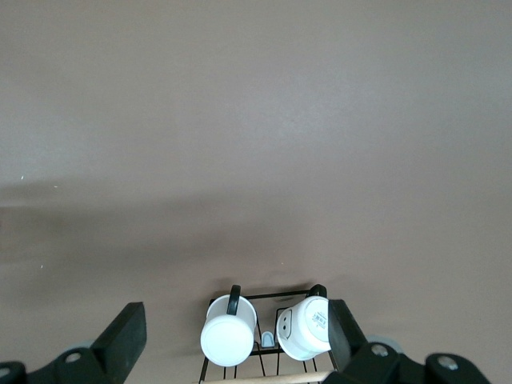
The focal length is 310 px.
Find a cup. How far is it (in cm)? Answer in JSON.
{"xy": [228, 330], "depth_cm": 49.5}
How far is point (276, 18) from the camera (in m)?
0.560
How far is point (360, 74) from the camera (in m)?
0.577
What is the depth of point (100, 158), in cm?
59.8
